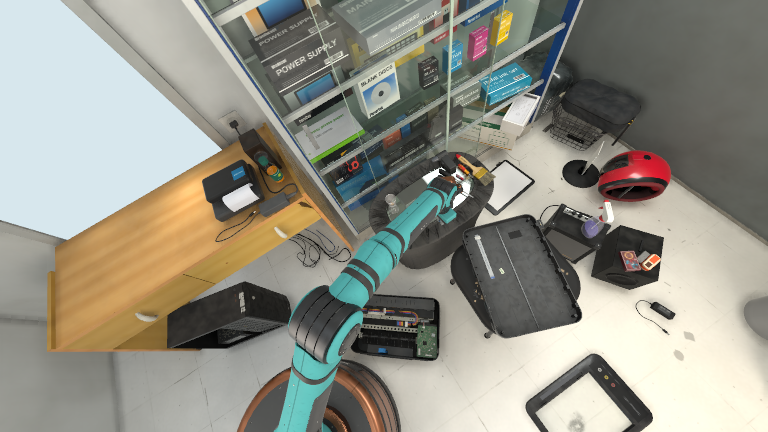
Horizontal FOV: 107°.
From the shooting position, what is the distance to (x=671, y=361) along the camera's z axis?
4.202 ft

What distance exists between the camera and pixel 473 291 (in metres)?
1.115

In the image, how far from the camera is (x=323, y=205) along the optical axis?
1.597 m

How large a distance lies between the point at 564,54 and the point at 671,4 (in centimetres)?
56.0

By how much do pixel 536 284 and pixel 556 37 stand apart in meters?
1.165

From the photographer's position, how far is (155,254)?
1.140 meters

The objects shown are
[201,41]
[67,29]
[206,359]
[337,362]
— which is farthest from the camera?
[206,359]

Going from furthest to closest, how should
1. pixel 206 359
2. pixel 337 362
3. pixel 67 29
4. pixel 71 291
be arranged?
pixel 206 359 → pixel 71 291 → pixel 67 29 → pixel 337 362

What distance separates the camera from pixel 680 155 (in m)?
1.517

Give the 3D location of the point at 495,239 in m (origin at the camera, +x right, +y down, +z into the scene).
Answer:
(0.461, 0.097, 1.183)

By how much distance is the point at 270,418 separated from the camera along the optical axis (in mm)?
1070

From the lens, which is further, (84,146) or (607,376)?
(607,376)

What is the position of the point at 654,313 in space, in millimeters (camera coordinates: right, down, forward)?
(1292, 466, 1367)

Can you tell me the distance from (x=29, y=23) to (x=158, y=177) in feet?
2.023

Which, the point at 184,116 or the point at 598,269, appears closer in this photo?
the point at 184,116

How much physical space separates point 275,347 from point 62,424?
3.257ft

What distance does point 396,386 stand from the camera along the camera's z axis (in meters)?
1.426

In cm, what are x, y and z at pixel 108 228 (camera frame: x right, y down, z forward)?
(-119.6, 5.4, 124.2)

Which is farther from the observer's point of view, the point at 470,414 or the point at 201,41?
the point at 470,414

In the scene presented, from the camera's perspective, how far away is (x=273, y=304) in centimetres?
150.1

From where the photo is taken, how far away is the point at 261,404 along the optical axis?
1096mm

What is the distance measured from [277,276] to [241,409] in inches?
27.75

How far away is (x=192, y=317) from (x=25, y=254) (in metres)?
0.728
